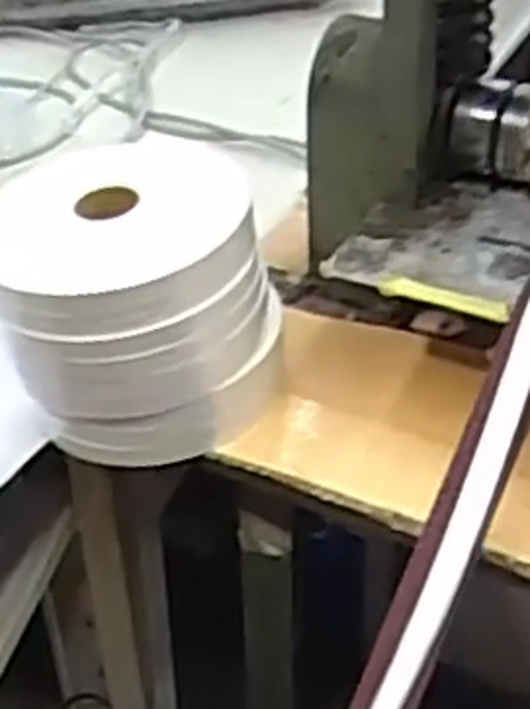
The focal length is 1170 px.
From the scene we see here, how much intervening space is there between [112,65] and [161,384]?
2.379 ft

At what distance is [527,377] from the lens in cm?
62.7

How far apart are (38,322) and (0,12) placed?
0.826m

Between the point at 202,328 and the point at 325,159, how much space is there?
210 mm

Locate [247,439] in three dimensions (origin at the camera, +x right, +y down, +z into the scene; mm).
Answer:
(-11, 52, 718)

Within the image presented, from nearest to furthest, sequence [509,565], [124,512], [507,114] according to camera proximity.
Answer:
[509,565] < [507,114] < [124,512]

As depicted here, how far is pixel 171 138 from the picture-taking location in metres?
1.183

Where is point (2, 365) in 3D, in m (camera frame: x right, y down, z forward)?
(-0.185, 0.008, 0.818)

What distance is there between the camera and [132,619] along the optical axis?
1089mm

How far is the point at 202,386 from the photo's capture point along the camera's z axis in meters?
0.689

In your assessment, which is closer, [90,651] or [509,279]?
[509,279]

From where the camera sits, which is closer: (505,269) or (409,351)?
(505,269)

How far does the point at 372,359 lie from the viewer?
78.4 centimetres

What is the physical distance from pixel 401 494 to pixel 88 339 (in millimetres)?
200

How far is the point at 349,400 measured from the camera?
0.753 m

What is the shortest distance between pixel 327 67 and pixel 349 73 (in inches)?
0.73

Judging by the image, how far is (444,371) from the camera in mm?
771

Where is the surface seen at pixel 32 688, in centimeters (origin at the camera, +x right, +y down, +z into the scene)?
(-23.3, 33.5, 116.1)

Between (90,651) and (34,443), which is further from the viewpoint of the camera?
(90,651)

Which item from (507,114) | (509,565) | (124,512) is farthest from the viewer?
(124,512)

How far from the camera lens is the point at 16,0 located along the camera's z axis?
1.351 m

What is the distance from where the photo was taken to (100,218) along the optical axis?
2.263ft

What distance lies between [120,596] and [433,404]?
432 mm
